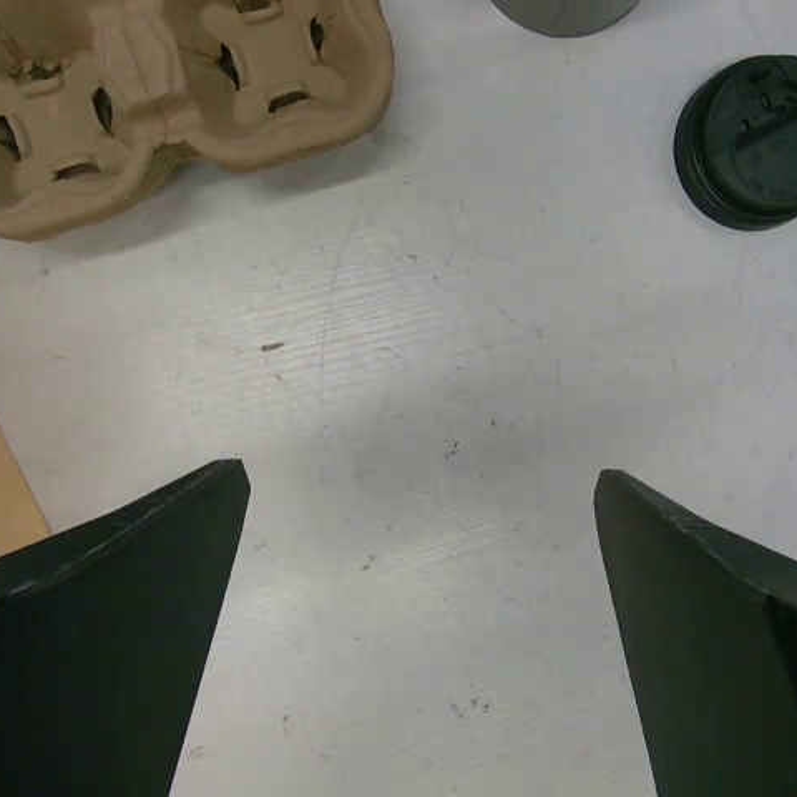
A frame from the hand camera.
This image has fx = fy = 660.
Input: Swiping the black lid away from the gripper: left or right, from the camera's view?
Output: Right.
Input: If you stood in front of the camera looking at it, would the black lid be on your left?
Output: Yes.
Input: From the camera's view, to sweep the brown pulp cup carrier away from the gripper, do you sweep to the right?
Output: No.
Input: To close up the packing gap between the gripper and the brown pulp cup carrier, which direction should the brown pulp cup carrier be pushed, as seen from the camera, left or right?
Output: Right.
